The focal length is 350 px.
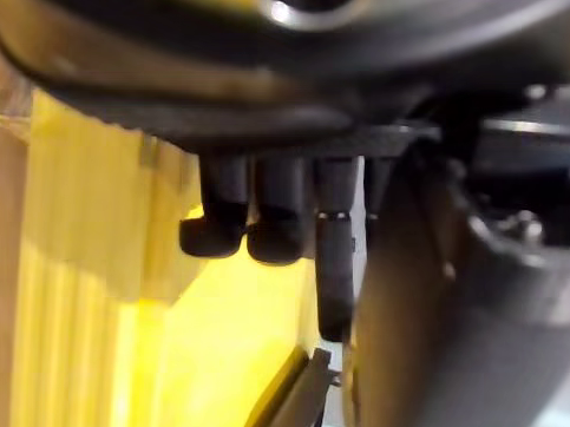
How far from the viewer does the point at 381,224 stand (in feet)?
0.22

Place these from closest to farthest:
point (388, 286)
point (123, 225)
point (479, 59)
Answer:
1. point (479, 59)
2. point (388, 286)
3. point (123, 225)

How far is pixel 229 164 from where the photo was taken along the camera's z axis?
123mm

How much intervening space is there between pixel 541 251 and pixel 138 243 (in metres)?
0.12

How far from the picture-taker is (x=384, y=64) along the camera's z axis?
4.4 centimetres

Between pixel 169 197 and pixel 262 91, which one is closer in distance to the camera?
pixel 262 91

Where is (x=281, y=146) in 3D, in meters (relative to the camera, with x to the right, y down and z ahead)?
(-0.001, -0.014, 0.076)

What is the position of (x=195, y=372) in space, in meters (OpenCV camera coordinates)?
(-0.047, 0.084, 0.189)

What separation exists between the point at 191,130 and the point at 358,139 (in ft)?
0.11

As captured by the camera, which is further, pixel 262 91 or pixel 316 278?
pixel 316 278

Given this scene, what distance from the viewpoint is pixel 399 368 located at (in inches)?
2.39

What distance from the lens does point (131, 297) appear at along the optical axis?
0.433ft

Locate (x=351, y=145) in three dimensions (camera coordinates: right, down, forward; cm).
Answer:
(1.5, -1.5, 8.0)

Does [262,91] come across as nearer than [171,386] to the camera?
Yes

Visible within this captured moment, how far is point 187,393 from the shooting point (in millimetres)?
183

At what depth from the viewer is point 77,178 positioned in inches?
4.91

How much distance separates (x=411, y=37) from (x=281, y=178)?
3.35 inches

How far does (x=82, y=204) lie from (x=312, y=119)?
103 millimetres

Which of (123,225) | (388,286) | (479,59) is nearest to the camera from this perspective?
(479,59)

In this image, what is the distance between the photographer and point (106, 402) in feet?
0.44

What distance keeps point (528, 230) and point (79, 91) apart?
0.07 metres

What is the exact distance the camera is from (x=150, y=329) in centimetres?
14.3

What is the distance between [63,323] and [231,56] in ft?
0.42
